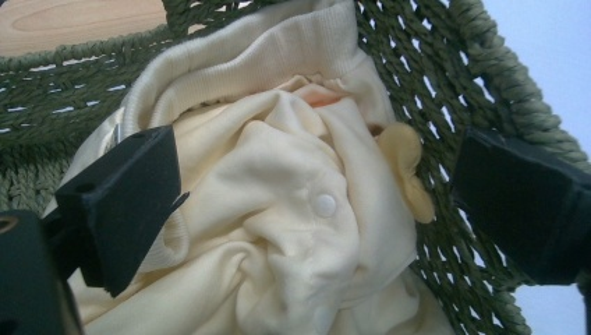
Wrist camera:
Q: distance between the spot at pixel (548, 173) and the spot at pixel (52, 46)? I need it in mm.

I get 286 millimetres.

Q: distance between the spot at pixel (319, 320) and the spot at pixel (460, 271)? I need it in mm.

I get 60 millimetres.

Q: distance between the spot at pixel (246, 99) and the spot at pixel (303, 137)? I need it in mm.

I get 32 millimetres.

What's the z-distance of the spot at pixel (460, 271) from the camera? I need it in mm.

120 millimetres, roughly.

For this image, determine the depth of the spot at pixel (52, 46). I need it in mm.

The spot at pixel (52, 46) sits about 214 millimetres away.

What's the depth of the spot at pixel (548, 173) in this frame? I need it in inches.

It's roughly 2.3 inches from the lens.

